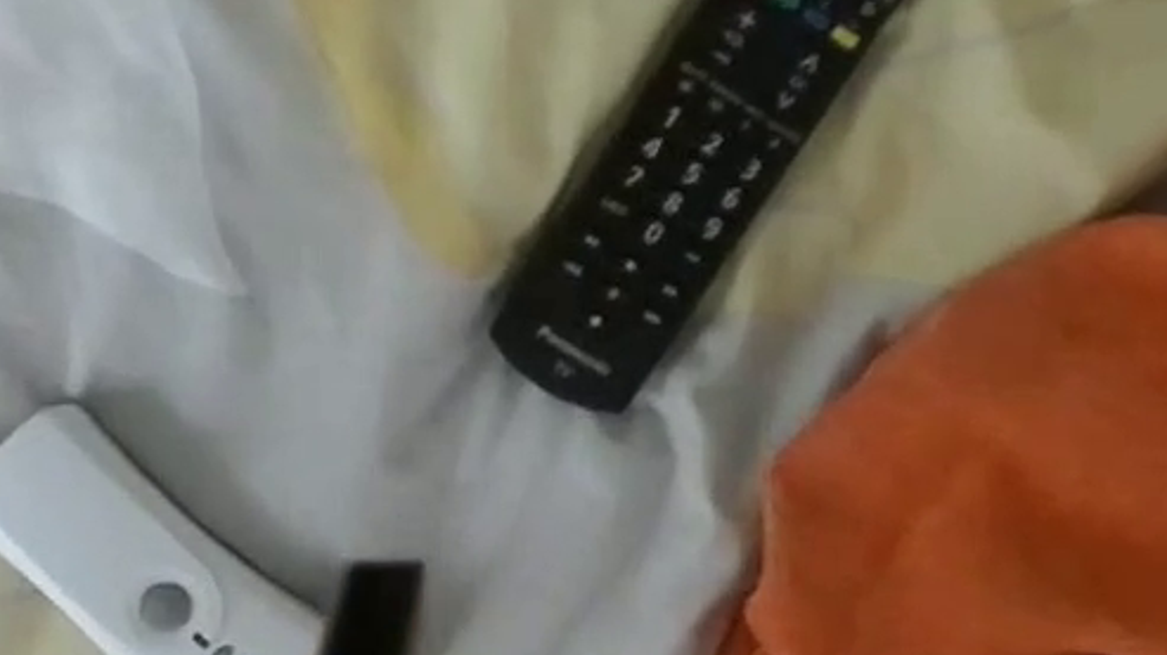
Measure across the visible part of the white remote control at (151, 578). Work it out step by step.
True size ≈ 4.6 cm
Opposite edges: (96, 643), (198, 525)
Size in pixels = sqrt((198 - 96)^2 + (643 - 525)^2) = 156 px
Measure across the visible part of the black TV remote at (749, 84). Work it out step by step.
True size ≈ 5.2 cm
Opposite edges: (673, 32), (816, 129)
Size in pixels = sqrt((816 - 673)^2 + (129 - 32)^2) = 173 px
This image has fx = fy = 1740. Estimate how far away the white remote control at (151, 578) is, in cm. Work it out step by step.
Distance = focal length * true size / size in pixels = 1740 * 4.6 / 156 = 51.3 cm
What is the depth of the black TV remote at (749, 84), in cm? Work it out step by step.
Distance = focal length * true size / size in pixels = 1740 * 5.2 / 173 = 52.3 cm
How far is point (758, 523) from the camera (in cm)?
55.4
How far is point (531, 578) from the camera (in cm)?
56.3
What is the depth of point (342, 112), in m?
0.514
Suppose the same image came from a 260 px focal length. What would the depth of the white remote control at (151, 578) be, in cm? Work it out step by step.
Distance = focal length * true size / size in pixels = 260 * 4.6 / 156 = 7.7 cm
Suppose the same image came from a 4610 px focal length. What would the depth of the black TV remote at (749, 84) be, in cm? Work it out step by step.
Distance = focal length * true size / size in pixels = 4610 * 5.2 / 173 = 138.6 cm
